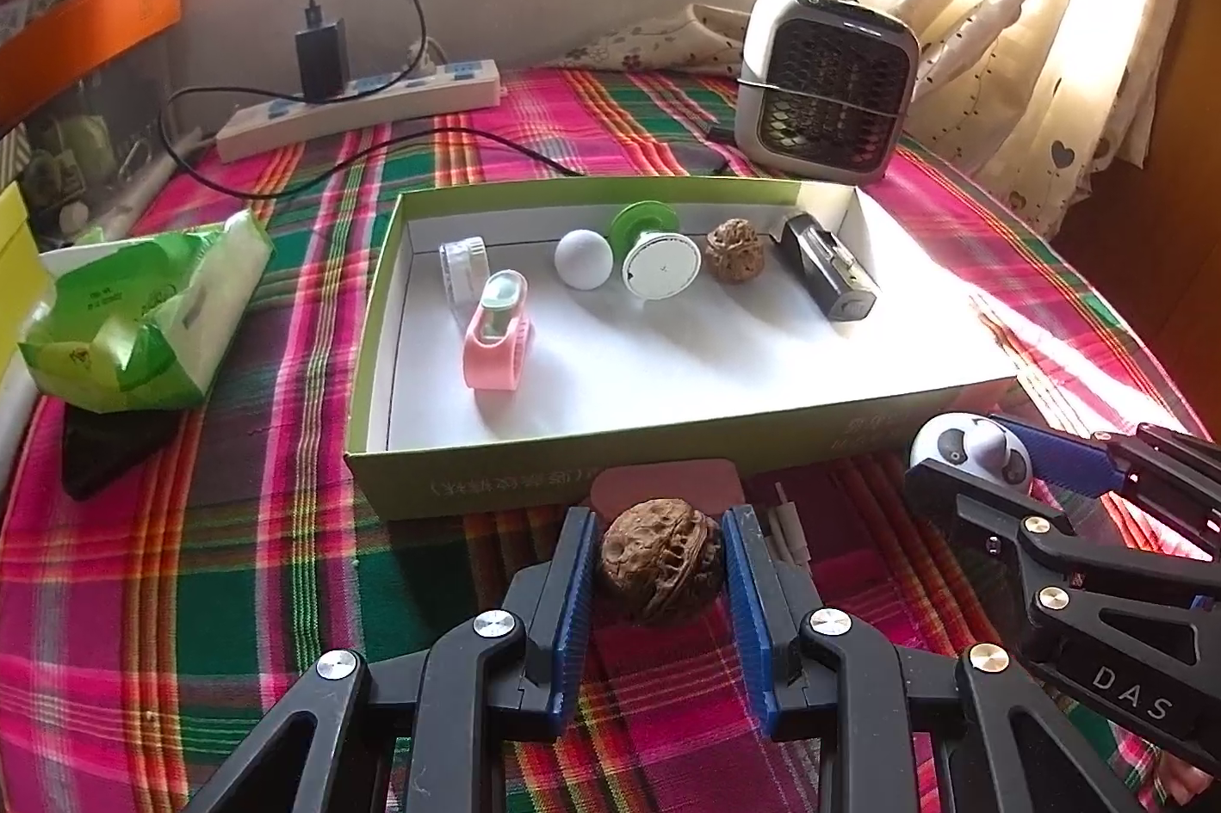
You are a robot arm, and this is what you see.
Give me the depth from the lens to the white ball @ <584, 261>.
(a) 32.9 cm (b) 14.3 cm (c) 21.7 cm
c
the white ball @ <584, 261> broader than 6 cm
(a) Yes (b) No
b
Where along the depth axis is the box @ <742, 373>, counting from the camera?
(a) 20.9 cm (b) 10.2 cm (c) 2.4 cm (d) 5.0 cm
a
